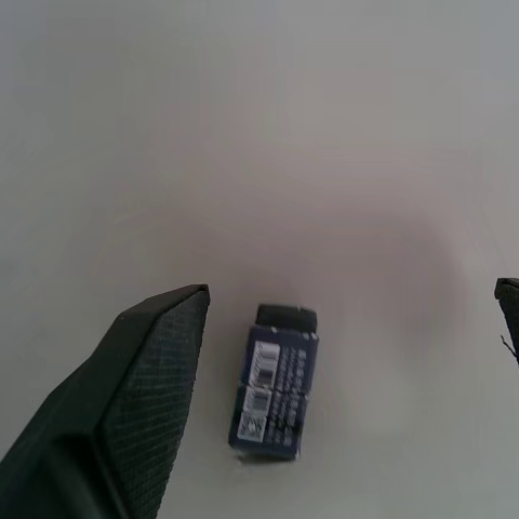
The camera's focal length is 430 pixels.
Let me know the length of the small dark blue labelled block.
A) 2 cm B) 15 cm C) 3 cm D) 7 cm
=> C
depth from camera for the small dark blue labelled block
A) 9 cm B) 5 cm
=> A
